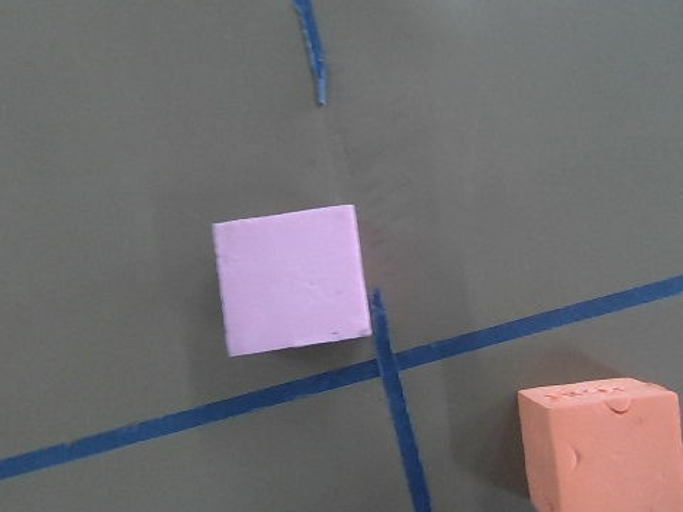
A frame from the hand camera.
Prompt: If a scanner bar swept this photo starting at its right side, which would it pass over later, the orange block at pixel column 604, row 452 or the pink block at pixel column 290, row 266?
Response: the pink block

Prompt: Seen from the camera, which direction should I sweep my arm to get from the orange block at pixel column 604, row 452 over to the pink block at pixel column 290, row 266: left or right?
Response: left

Prompt: If y grows downward from the top of the photo, does the pink block at pixel column 290, row 266 have a smaller y than the orange block at pixel column 604, row 452?
Response: yes

